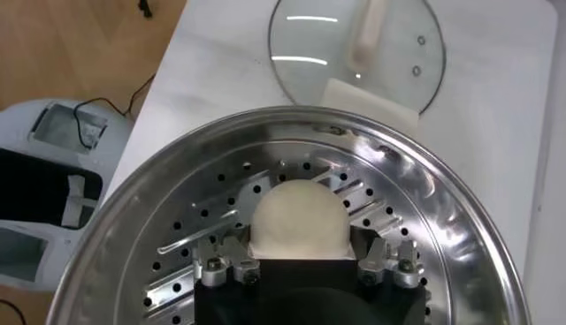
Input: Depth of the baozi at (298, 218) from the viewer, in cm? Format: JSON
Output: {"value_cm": 18.8}
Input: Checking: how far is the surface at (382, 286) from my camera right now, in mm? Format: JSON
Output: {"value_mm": 125}
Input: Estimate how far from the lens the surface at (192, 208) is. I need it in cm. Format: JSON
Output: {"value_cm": 25.3}
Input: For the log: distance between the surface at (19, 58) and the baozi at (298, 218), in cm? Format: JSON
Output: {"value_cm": 143.8}
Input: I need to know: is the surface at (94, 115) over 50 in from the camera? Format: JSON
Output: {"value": false}
